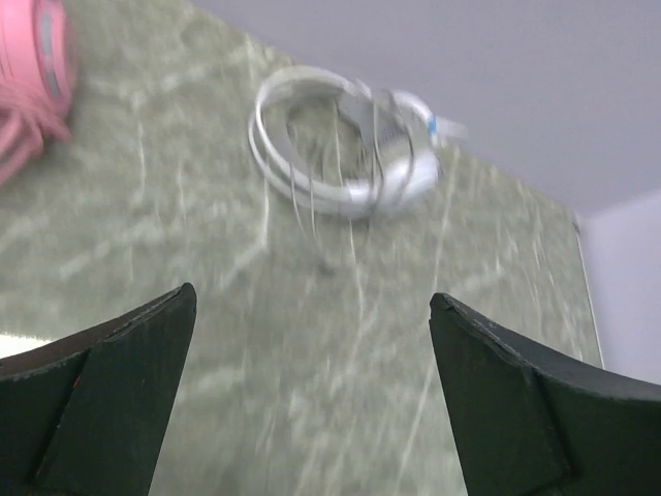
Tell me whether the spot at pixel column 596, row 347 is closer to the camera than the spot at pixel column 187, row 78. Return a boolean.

False

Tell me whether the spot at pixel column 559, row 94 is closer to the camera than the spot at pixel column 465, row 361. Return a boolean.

False

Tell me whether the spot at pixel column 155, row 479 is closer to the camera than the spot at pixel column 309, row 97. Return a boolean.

True

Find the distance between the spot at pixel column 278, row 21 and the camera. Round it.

19 inches

